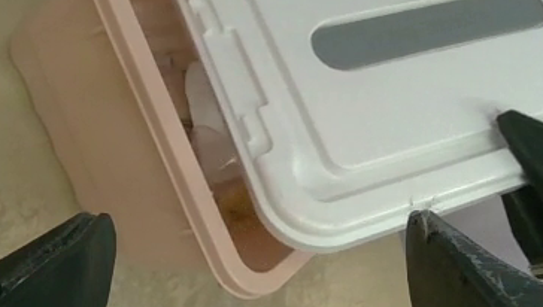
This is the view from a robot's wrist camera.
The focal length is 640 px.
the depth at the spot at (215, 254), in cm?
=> 32.5
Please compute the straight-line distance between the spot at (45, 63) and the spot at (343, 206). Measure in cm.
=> 19.7
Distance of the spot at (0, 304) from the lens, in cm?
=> 9.2
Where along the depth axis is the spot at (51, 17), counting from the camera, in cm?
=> 35.6
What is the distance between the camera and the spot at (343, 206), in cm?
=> 31.7
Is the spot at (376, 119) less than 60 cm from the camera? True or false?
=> True
